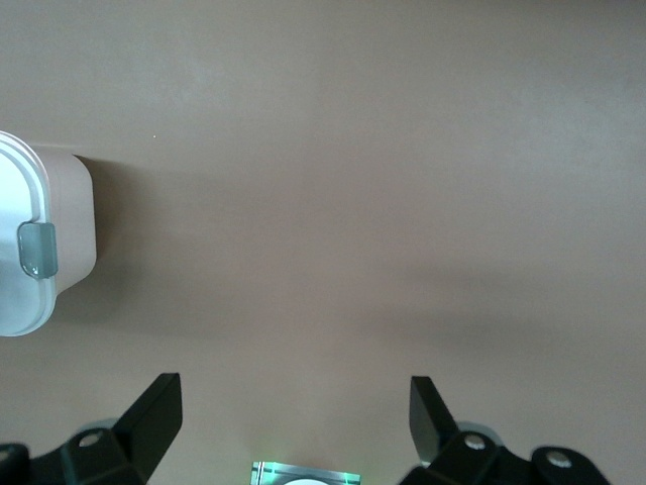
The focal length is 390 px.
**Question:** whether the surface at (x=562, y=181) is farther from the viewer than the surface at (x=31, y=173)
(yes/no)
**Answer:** yes

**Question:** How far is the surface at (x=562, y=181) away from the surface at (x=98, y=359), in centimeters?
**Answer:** 78.9 cm

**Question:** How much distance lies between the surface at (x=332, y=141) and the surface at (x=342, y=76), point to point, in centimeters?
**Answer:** 9.1 cm

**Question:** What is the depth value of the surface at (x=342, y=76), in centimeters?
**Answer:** 54.5 cm

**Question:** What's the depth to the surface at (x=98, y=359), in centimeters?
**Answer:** 64.9 cm

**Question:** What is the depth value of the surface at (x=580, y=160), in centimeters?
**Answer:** 56.6 cm

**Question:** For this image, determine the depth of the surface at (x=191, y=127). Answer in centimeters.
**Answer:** 56.3 cm

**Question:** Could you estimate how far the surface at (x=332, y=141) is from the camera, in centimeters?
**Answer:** 56.5 cm

